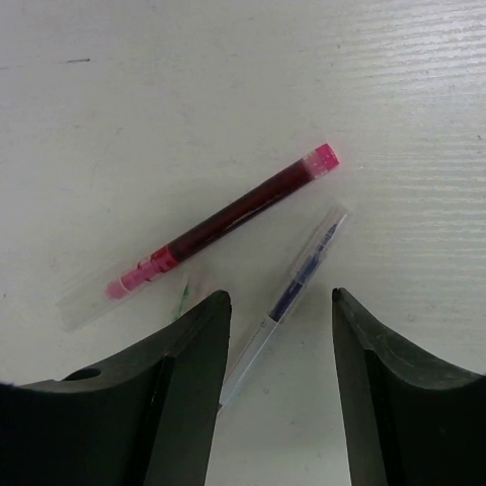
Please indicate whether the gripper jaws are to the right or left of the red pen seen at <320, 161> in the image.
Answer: left
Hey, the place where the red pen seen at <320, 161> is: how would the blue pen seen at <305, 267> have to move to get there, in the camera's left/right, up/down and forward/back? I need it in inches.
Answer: right 0.2 inches, up 1.6 inches and back 0.6 inches
